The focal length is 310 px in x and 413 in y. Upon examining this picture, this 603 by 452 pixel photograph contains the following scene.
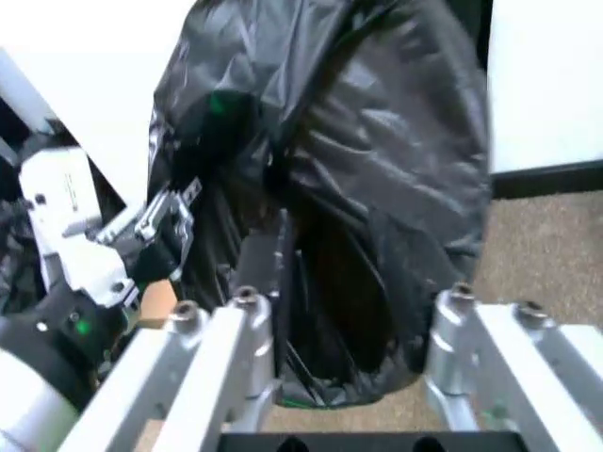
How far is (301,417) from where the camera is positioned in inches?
20.73

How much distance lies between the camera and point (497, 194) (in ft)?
1.94

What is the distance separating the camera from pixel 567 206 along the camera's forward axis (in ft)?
1.77

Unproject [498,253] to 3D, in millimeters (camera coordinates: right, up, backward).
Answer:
(369, -34, -548)

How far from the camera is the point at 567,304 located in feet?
1.54

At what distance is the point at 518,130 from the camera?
1.675ft

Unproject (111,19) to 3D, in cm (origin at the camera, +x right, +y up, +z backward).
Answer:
(-33.7, 28.8, -55.1)

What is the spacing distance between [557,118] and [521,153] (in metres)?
0.06

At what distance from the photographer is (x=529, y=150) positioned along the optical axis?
1.726 feet

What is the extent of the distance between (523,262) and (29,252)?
1.02 m

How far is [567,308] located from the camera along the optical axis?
0.47m

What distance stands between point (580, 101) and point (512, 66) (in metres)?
0.12

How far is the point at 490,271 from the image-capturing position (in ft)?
1.76

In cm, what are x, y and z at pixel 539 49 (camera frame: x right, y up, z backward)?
(35.3, 19.5, -43.3)

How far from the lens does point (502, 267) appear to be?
1.753 feet

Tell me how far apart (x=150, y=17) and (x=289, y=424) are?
1.935 feet
